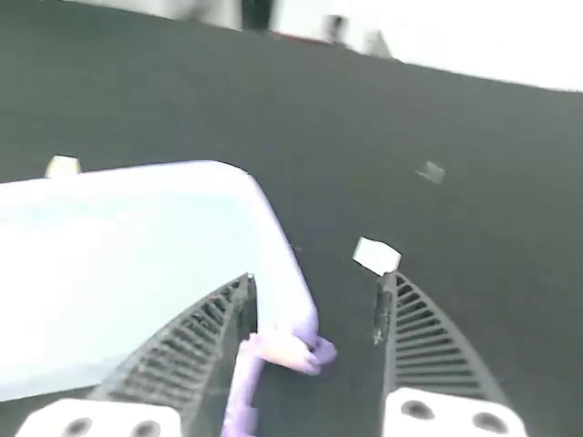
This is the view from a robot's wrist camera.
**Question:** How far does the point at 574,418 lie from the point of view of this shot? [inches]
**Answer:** 9.1 in

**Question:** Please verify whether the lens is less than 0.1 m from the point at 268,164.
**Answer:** No

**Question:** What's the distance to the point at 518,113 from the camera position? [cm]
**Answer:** 38.4 cm

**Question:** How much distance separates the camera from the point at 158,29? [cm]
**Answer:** 36.5 cm

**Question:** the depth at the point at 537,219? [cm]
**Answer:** 31.3 cm

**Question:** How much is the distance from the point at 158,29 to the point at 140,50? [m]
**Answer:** 0.035 m

